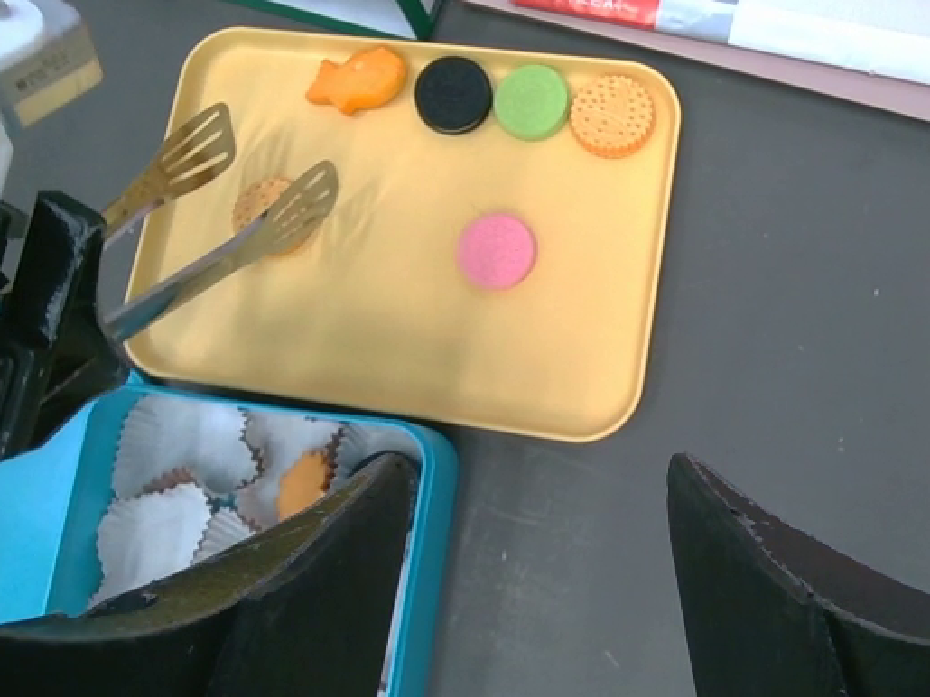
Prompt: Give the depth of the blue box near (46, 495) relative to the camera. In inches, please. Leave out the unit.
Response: 16.4

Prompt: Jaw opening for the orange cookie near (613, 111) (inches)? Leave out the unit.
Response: 1.9

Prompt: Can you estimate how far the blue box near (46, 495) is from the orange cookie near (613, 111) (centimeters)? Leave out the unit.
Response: 40.5

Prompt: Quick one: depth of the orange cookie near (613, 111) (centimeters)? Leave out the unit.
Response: 40.4

